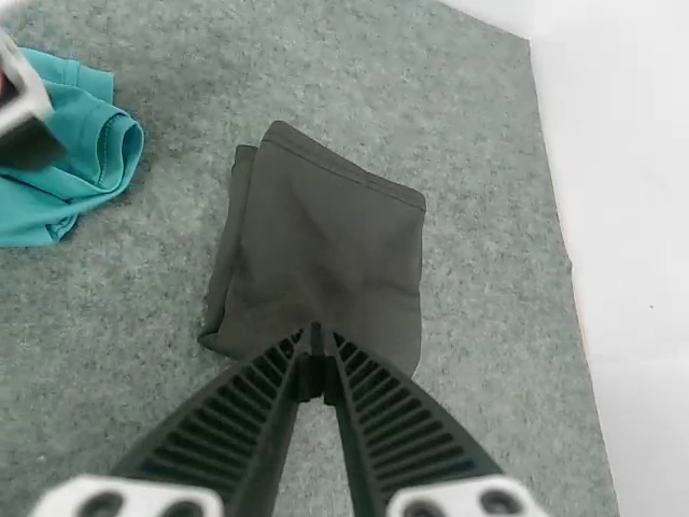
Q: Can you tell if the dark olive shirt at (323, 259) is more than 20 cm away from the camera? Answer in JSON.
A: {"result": true}
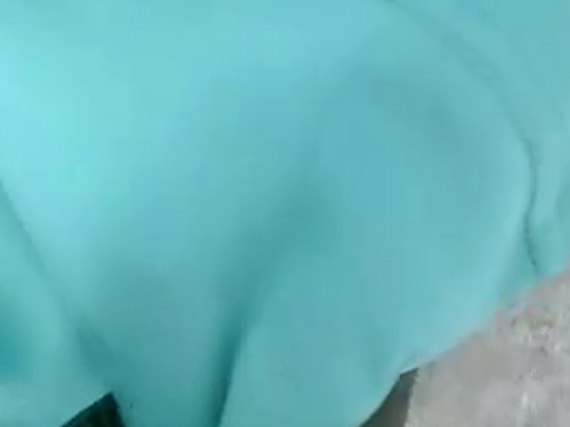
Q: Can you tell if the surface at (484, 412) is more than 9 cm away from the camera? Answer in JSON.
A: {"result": true}
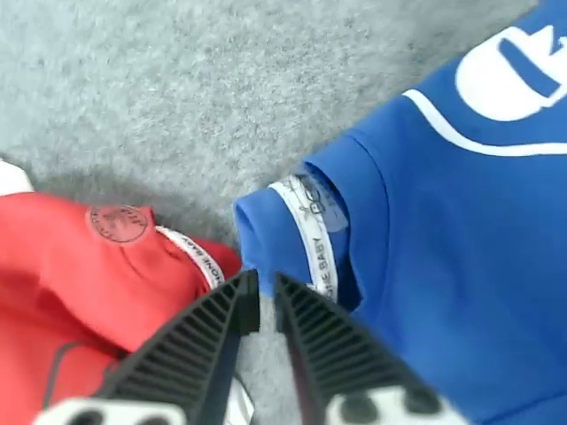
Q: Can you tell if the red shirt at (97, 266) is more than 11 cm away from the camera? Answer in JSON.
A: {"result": true}
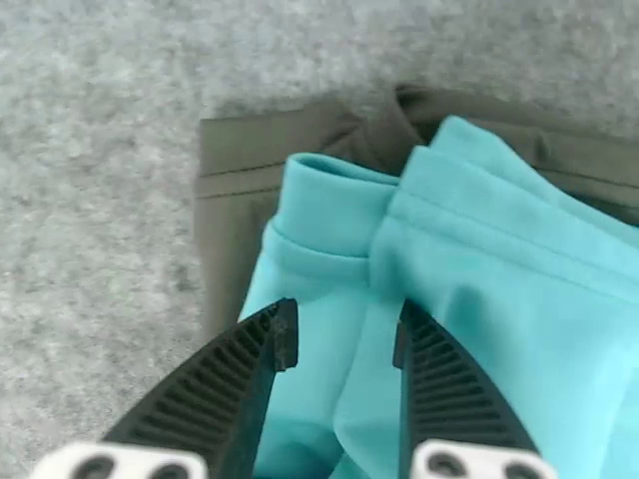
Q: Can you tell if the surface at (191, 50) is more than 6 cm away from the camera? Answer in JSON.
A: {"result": true}
